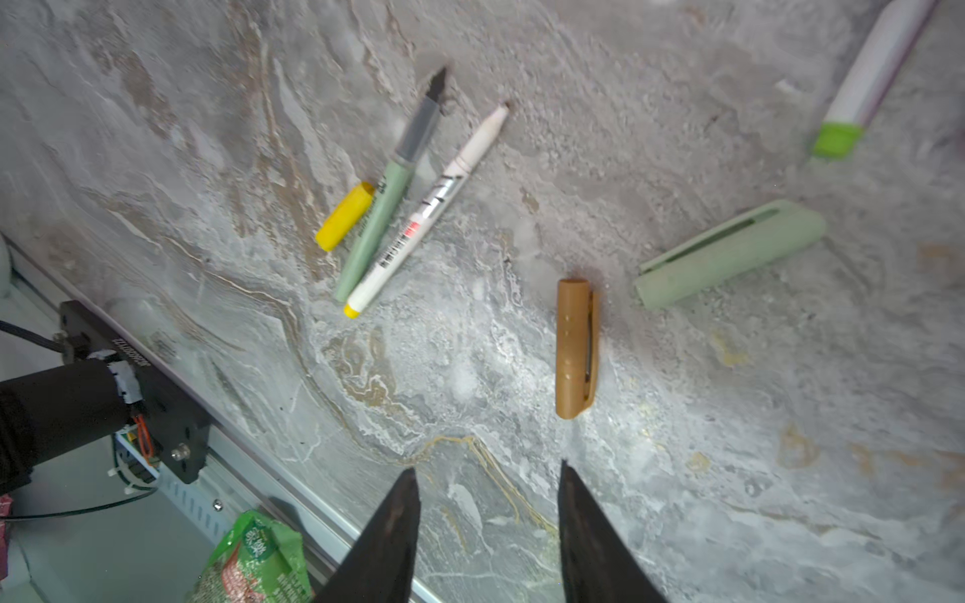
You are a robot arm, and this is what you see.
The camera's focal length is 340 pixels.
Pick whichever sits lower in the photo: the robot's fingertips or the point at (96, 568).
the point at (96, 568)
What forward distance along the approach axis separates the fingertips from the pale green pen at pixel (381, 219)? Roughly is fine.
about 11 centimeters
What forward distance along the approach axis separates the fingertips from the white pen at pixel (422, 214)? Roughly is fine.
about 10 centimeters
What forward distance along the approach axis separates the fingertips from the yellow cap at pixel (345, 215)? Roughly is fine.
about 11 centimeters
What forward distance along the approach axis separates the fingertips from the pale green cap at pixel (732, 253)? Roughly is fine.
about 5 centimeters
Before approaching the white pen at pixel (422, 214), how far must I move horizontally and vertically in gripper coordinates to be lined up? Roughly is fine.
left 3 centimeters, then up 5 centimeters
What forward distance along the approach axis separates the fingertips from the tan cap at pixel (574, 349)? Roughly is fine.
about 6 centimeters
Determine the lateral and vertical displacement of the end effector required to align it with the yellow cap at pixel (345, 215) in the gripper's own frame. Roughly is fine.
left 7 centimeters, then up 4 centimeters
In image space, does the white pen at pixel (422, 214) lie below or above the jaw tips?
above
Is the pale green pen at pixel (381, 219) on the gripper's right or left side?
left
